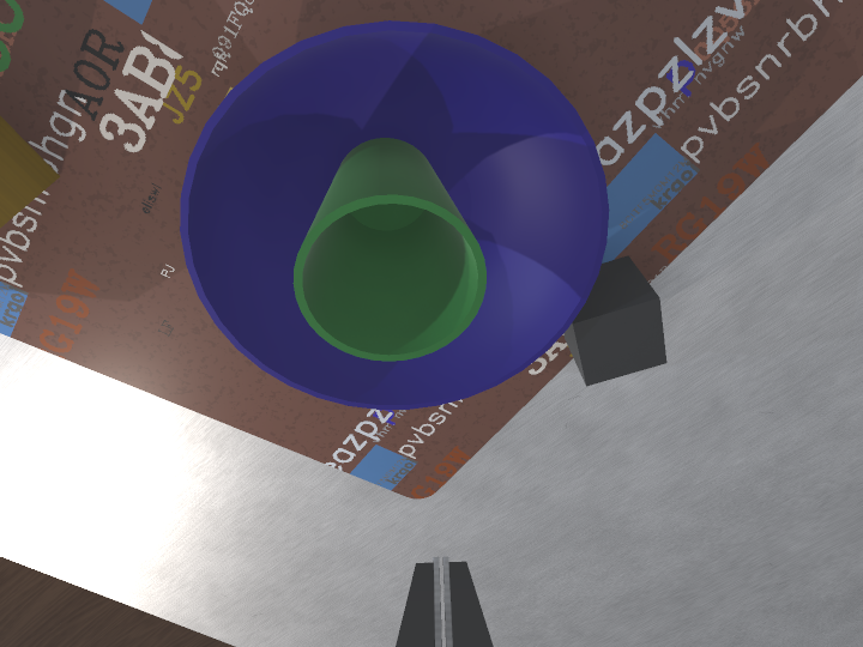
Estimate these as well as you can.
Q1. Give the lateral move that would center the gripper on the block at (x=617, y=325).
A: 89mm to the right B: 89mm to the left
A1. A

Q2. Give the lateral move that would center the gripper on the cup.
A2. 19mm to the left

Q3. Give the lateral move that would center the gripper on the surface at (x=827, y=290).
A: 224mm to the right B: 224mm to the left
A3. A

Q4. Give the lateral move that would center the gripper on the bowl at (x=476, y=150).
A: 20mm to the right B: 20mm to the left
A4. A

Q5. Give the lateral move that would center the gripper on the surface at (x=82, y=228).
A: 164mm to the left B: 164mm to the right
A5. A

Q6. Give the lateral move that would center the gripper on the surface at (x=355, y=616).
A: 61mm to the right B: 61mm to the left
A6. B

